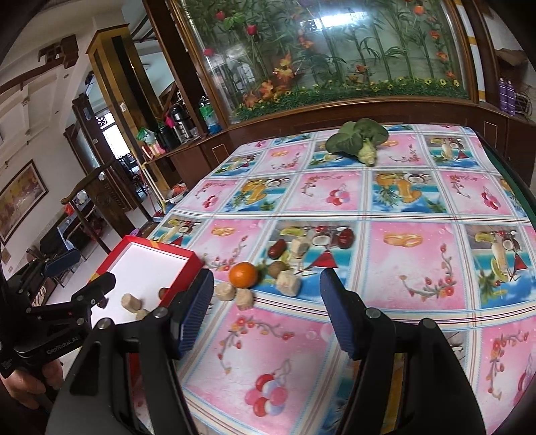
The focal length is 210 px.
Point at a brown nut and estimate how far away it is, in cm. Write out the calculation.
Pixel: (277, 268)
Edges: (268, 275), (284, 262)
Apparent span = √((284 − 268)² + (275 − 262)²) = 21 px
Real span ≈ 2.4 cm
Distance from the camera = focal length × real span ÷ apparent span = 210 × 2.4 ÷ 21 = 24.0 cm
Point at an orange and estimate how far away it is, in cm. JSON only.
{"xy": [243, 274], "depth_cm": 23.0}
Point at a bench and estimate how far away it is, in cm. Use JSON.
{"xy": [402, 301], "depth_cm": 16.0}
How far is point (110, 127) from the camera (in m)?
3.436
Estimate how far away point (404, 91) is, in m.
0.813
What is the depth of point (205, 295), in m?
0.103
